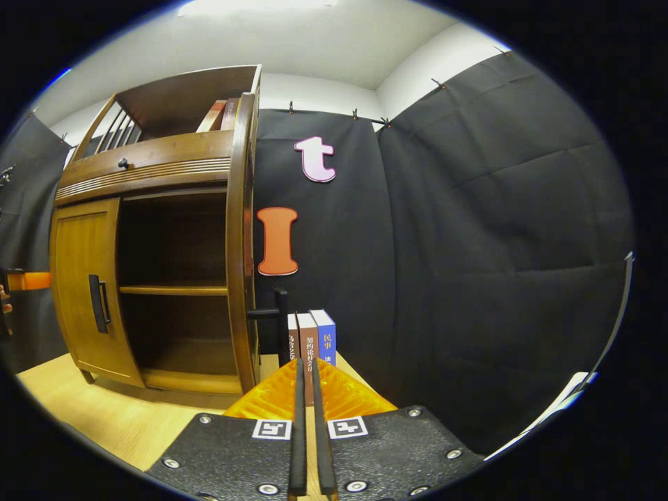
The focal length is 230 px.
### Is the separation between the spot at (378, 199) and the camera under 600mm?
no

### How far apart, point to point, are the spot at (378, 199) and the spot at (145, 392)?
1348mm

### What is the true 3D distance from the spot at (458, 215) to the spot at (155, 269)?
1184mm

### In this picture, how far from the camera is the spot at (356, 369)?
992mm

